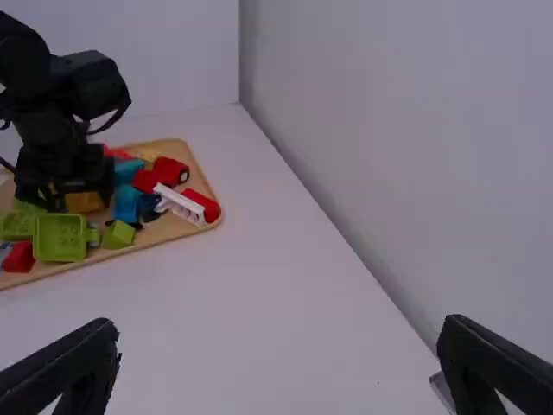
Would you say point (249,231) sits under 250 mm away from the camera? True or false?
false

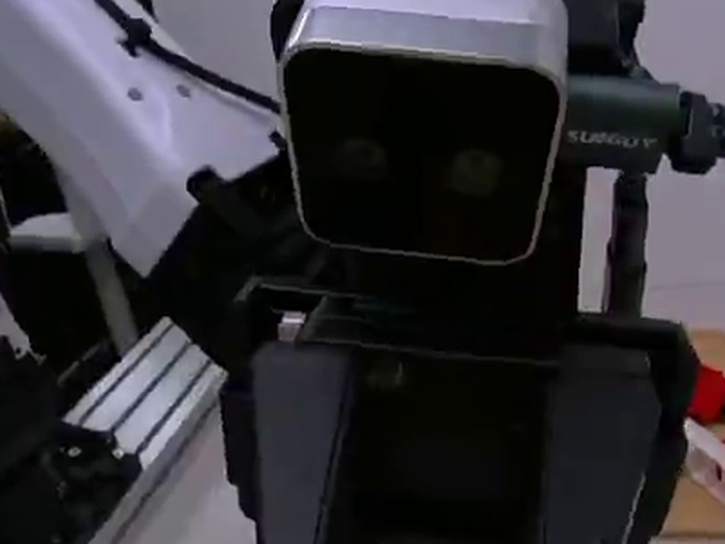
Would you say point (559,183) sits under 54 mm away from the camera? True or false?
false

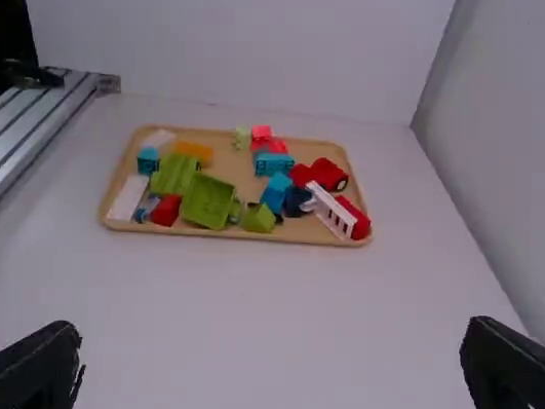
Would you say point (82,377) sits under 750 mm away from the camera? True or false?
true

